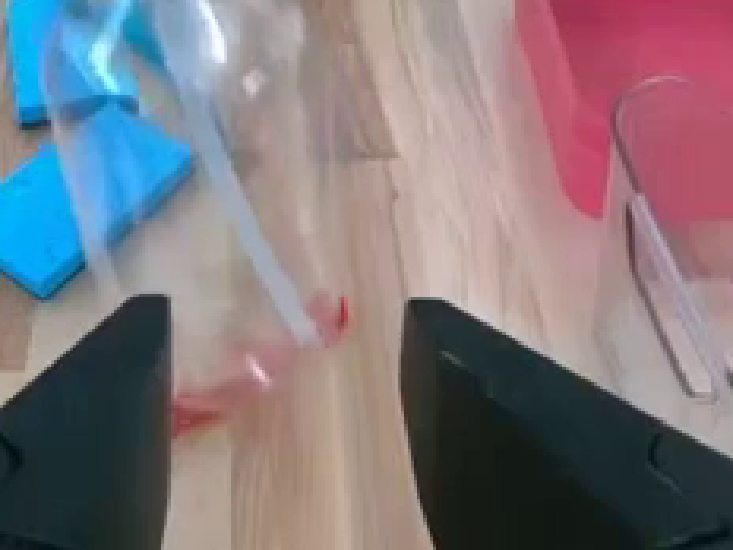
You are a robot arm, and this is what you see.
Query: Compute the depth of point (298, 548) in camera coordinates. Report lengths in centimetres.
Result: Point (298, 548) sits about 36.9 cm away.
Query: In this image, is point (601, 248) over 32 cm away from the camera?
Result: yes
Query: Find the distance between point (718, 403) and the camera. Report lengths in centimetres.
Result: Estimated at 41.3 cm.
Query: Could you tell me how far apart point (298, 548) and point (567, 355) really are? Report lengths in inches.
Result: My estimate is 5.2 in.
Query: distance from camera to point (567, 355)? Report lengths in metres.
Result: 0.423 m or so.
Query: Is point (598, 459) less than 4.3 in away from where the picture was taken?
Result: yes
